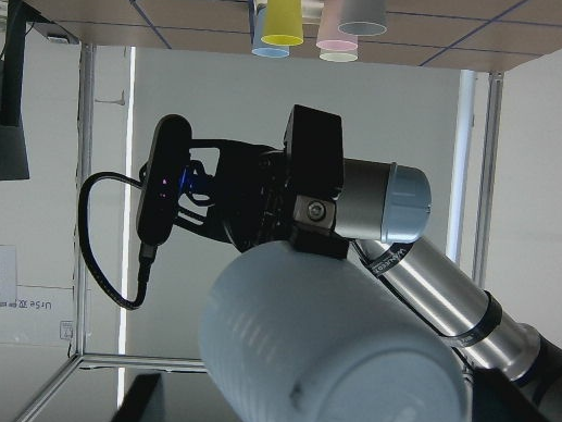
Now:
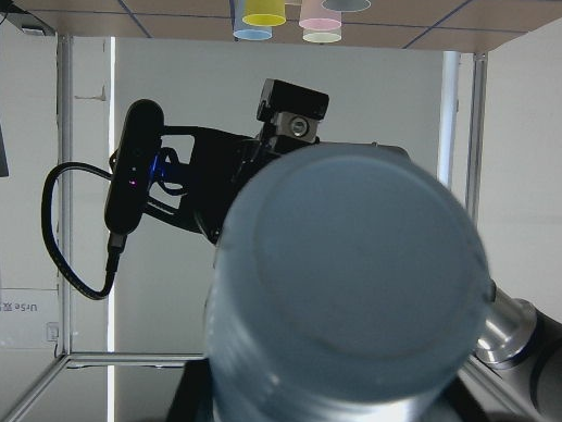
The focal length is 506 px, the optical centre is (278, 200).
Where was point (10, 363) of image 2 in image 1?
[22, 360]
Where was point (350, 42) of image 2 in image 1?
[366, 60]
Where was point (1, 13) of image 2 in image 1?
[28, 22]
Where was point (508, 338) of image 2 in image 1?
[511, 362]
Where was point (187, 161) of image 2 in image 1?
moved
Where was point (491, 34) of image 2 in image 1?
[507, 55]
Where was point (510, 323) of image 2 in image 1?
[514, 347]
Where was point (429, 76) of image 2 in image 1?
[446, 91]
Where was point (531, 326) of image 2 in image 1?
[534, 352]
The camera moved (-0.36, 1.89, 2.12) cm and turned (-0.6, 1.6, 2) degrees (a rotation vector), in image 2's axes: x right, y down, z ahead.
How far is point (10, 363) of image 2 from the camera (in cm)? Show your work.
Same point in image 1: (22, 360)
Lens distortion: small
Corrected for the turn = (22, 360) rotated by (0.6, -1.6, -2) degrees = (11, 366)
Shift in y = 366 - 363 = 3 px, too small to triangulate
Estimated depth ≈ 253.7 cm
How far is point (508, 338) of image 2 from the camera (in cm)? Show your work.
Same point in image 1: (511, 362)
Lens distortion: small
Corrected for the turn = (511, 362) rotated by (0.6, -1.6, -2) degrees = (499, 346)
Shift in x = 499 - 508 = -9 px, too small to triangulate
Estimated depth ≈ 60.3 cm
